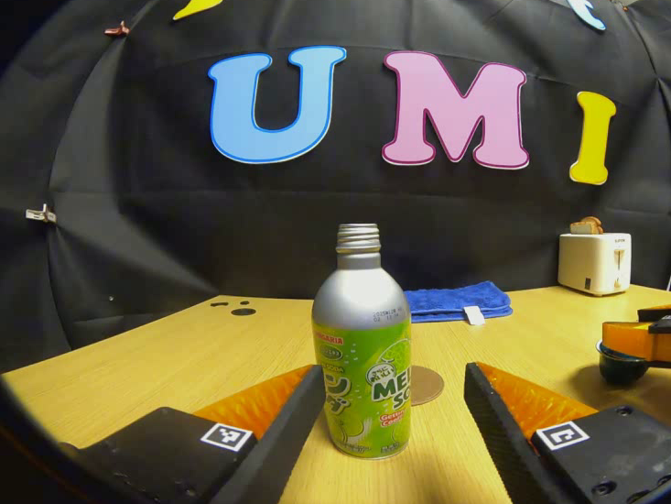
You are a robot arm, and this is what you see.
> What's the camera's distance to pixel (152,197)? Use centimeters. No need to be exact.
63
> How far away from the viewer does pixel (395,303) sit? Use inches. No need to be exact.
7
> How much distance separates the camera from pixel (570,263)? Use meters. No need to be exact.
0.58
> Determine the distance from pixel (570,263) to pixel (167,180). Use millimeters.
1034
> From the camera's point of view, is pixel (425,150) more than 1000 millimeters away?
no
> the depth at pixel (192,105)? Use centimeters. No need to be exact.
57
